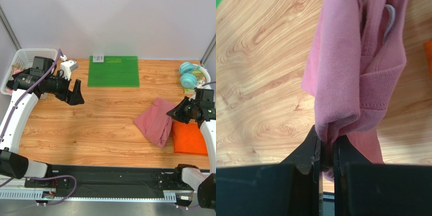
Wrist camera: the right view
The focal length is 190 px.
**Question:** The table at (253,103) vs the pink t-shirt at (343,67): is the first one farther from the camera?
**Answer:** yes

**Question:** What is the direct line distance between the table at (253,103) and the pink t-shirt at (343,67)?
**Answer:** Somewhere around 41.9 cm.

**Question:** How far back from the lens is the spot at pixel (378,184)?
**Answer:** I'd say 3.2 cm.

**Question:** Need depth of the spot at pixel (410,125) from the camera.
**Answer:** The camera is 27.0 cm from the spot at pixel (410,125).

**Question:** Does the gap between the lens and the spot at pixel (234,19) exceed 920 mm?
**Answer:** no

